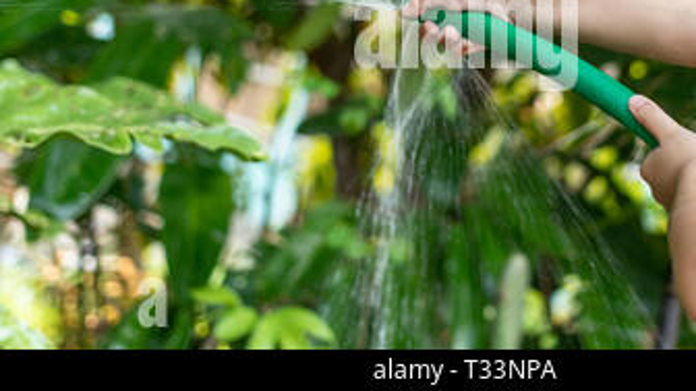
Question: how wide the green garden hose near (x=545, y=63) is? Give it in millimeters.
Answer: 20 mm

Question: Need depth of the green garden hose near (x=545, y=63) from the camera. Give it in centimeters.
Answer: 104.3 cm

